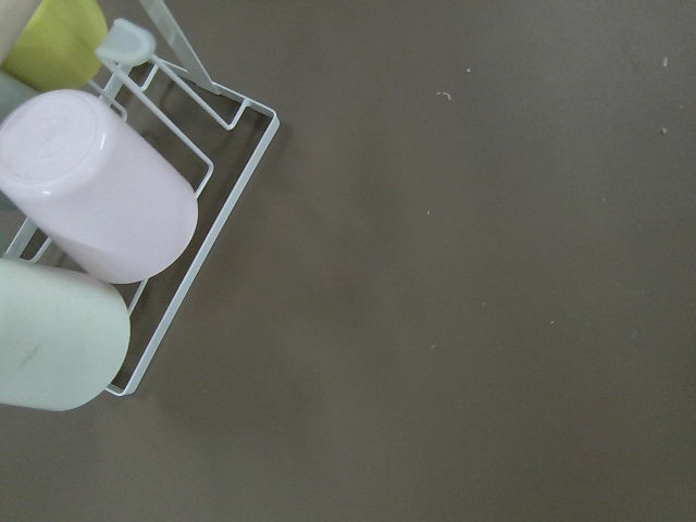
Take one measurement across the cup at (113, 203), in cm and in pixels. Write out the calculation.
Physical size ≈ 11.1 cm
Edges: (14, 111), (174, 260)
Size in pixels = sqrt((174 - 14)^2 + (260 - 111)^2) = 219 px
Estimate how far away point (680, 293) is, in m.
0.353
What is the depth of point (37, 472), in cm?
35.2
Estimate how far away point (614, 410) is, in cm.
34.2
